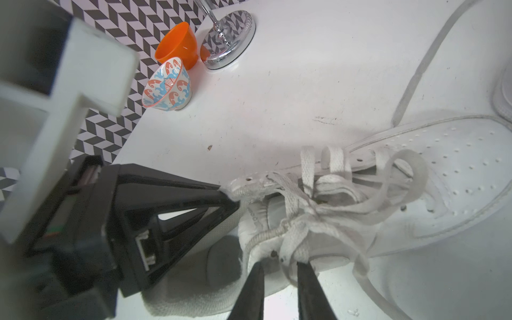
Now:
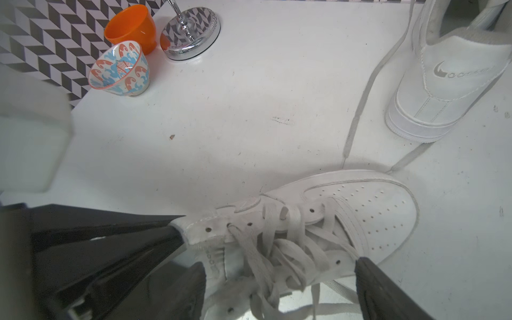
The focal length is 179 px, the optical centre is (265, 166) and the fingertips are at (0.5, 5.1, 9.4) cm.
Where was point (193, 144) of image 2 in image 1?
[229, 155]
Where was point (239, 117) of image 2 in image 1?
[277, 121]
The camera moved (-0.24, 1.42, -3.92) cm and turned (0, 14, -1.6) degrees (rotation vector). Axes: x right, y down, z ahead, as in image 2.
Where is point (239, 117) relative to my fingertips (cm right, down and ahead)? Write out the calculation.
In image 1: (277, 121)
Lens distortion: small
Without the rotation = (277, 121) rotated by (0, -14, 1.6) degrees = (234, 120)
Shift in x = 234 − 239 = -5 px, too small to triangulate
Depth by eye ≈ 30.5 cm
Right of the camera ≈ -4.4 cm
Down from the camera ≈ -7.7 cm
Offset = (right, down, depth) − fingertips = (-4.4, -7.7, 30.5) − (0.5, 5.1, 9.4) = (-4.9, -12.8, 21.1) cm
Between the fingers? no
